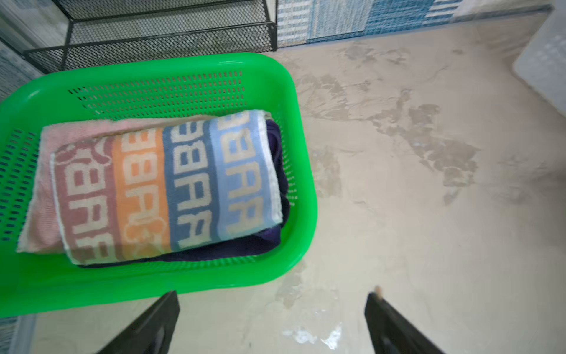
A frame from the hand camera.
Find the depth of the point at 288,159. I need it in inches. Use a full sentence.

The point at 288,159 is at a depth of 9.2 inches.

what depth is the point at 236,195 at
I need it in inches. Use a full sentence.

The distance from the camera to the point at 236,195 is 8.7 inches.

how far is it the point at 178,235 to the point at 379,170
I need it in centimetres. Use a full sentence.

Taking depth into account, the point at 178,235 and the point at 379,170 are 29.3 centimetres apart.

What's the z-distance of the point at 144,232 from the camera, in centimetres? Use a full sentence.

The distance from the camera to the point at 144,232 is 23.0 centimetres.

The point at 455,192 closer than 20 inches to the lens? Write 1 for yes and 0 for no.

1

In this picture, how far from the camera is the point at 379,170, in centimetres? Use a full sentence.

In camera coordinates, the point at 379,170 has a depth of 30.9 centimetres.

